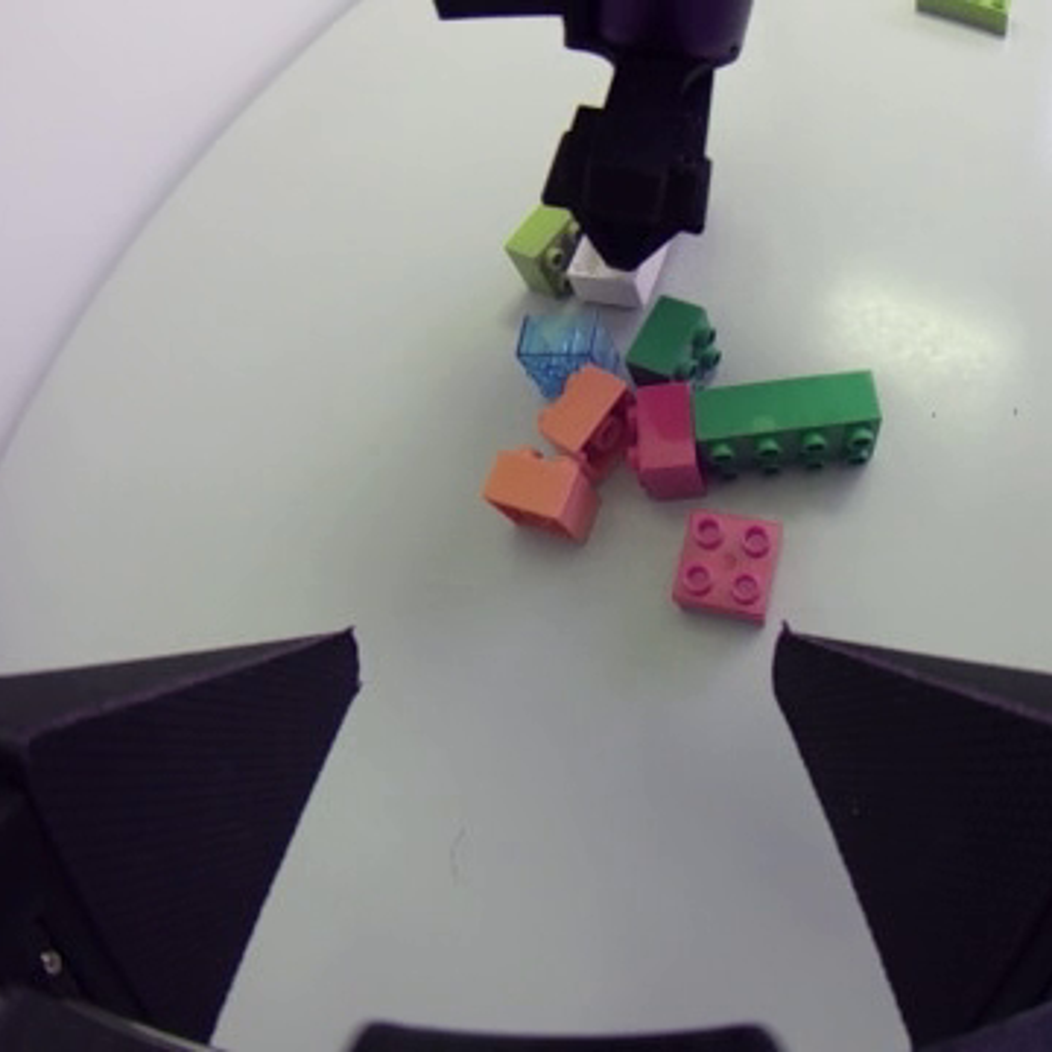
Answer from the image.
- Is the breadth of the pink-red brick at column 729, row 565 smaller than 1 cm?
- No.
